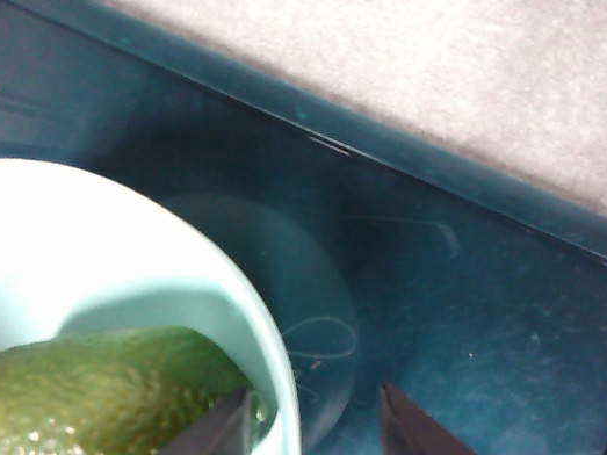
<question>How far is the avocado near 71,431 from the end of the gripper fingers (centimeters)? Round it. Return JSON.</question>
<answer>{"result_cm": 5}</answer>
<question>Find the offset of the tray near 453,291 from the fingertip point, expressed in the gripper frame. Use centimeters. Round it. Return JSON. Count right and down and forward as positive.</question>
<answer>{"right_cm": 4, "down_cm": -1, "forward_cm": 3}</answer>
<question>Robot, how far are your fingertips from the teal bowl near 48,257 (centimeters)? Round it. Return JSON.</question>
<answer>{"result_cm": 9}</answer>
